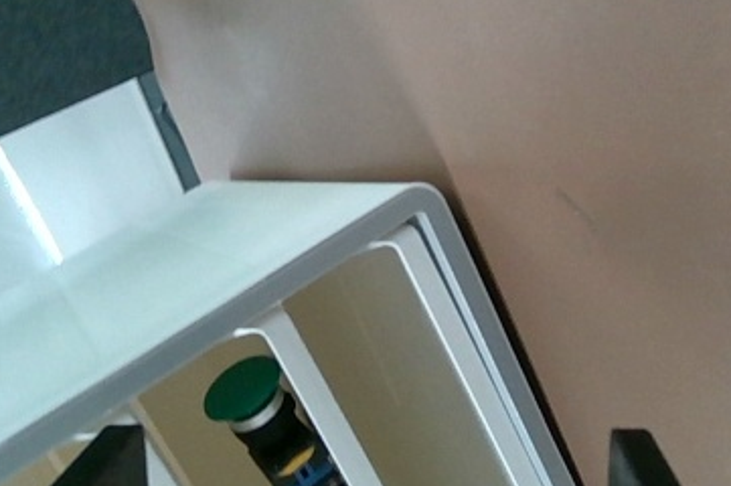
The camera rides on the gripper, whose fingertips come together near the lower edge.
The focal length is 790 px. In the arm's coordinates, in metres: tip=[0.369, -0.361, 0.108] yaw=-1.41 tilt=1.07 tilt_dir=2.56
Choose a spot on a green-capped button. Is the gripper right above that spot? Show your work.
Green-capped button: at (262, 420)
Spot straight below the gripper: (718, 205)
Error right in the image ≈ -0.118 m
Error up in the image ≈ -0.168 m
Image right, in the arm's axes = (cos(yaw), sin(yaw)) = (cos(-1.41), sin(-1.41)) = (0.160, -0.987)
Image up, in the arm's axes = (-sin(yaw), cos(yaw)) = (0.987, 0.160)
Move = error right · image right + error up · image up = -0.118 · (0.160, -0.987) + (-0.168) · (0.987, 0.160) = (-0.185, 0.090) m
Goal = tip + move = (0.369, -0.361) + (-0.185, 0.090) = (0.184, -0.271) m
Distance to move = √((-0.185)² + 0.090²) = 0.206 m
Lined up (within 0.02 m)? 0.206 ≥ 0.02, so no
